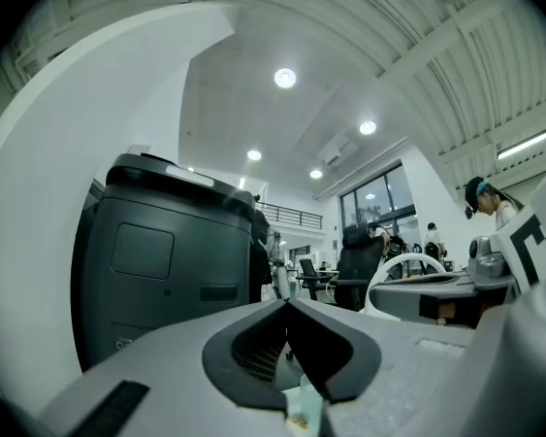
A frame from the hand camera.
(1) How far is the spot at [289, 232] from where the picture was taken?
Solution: 6.35 meters
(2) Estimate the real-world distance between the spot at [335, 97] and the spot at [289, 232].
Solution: 5.15 meters
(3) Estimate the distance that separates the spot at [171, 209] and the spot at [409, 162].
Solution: 5.55 meters
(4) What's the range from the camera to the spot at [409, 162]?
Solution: 3.26 meters
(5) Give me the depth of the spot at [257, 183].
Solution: 6.32 meters
